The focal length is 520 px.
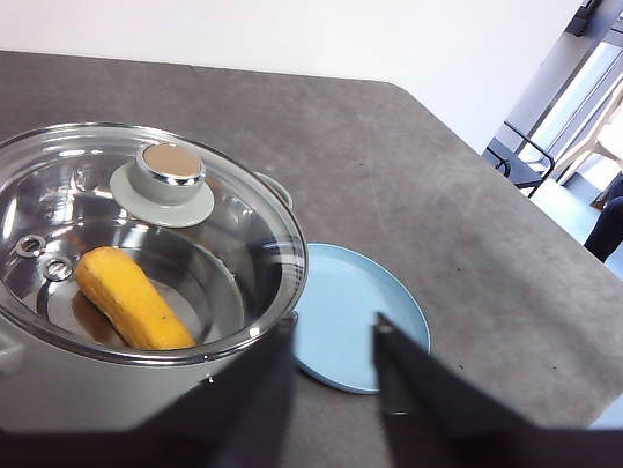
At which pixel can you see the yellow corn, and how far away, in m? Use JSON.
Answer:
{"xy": [133, 298], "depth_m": 0.397}

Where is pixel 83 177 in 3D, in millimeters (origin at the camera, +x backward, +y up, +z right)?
(-420, 44, -178)

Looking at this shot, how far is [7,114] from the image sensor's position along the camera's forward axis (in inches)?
24.58

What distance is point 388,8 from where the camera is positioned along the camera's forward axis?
3.483 feet

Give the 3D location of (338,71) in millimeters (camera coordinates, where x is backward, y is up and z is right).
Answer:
(-1117, 350, 57)

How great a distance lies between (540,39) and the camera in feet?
4.831

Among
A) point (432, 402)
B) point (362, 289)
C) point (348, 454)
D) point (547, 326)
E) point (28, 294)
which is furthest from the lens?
point (547, 326)

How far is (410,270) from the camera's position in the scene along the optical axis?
70.3 centimetres

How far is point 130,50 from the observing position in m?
0.832

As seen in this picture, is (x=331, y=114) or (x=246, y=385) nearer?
(x=246, y=385)

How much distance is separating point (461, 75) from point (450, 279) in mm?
849

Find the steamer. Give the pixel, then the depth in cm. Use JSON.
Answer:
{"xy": [96, 350], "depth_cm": 29.9}

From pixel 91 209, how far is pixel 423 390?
0.394m

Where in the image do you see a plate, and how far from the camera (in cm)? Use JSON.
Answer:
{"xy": [361, 318], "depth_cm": 59.1}

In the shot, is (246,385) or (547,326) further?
(547,326)

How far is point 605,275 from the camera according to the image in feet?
2.978

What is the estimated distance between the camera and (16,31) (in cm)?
72.3

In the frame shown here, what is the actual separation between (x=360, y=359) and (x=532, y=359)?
0.858 feet

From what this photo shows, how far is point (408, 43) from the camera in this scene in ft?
3.841

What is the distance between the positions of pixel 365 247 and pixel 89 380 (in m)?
0.449
